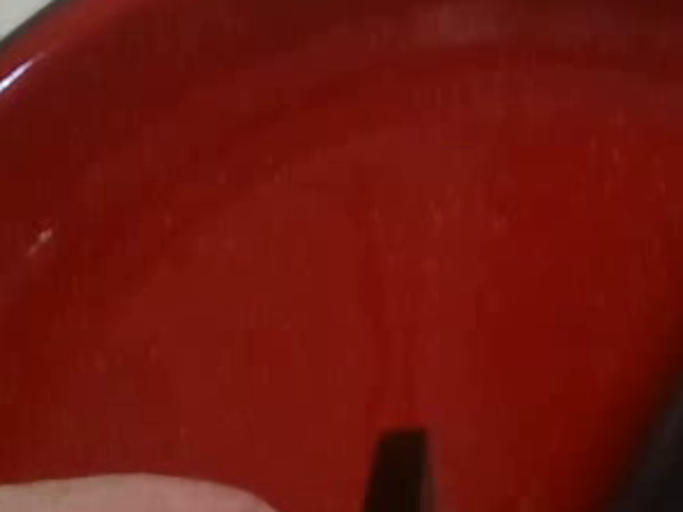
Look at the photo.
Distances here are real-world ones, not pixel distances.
Q1. I'm wondering how far point [51, 28] is from point [128, 328]. Round it.
A1. Around 0.05 meters, point to point.

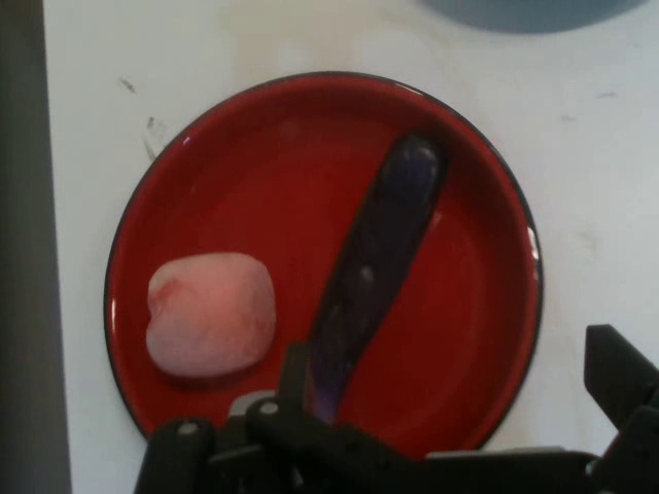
Q2. I'm wondering how far point [187, 188] is from point [464, 39]. Round it.
A2. Around 0.19 meters, point to point.

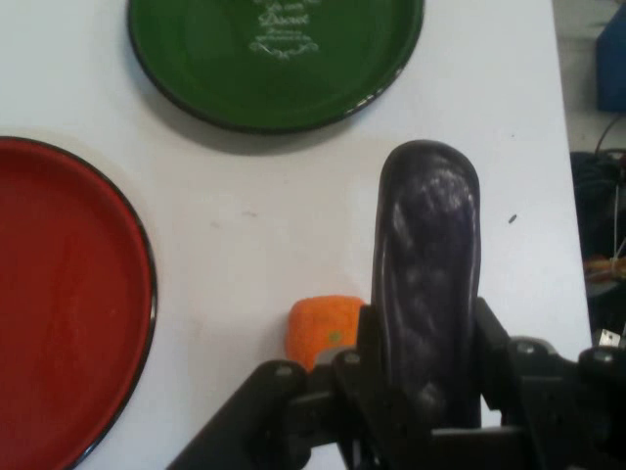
Q3. I'm wondering how far point [55, 331] is from point [571, 235]. Round it.
A3. Around 0.36 meters, point to point.

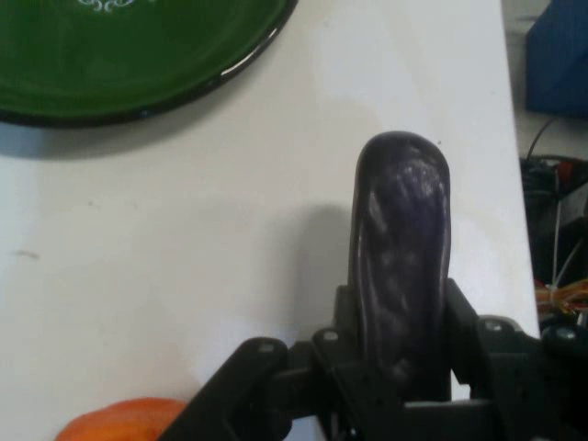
Q4. I'm wondering how far point [447, 311] is from point [426, 247]. Round it.
A4. Around 0.02 meters, point to point.

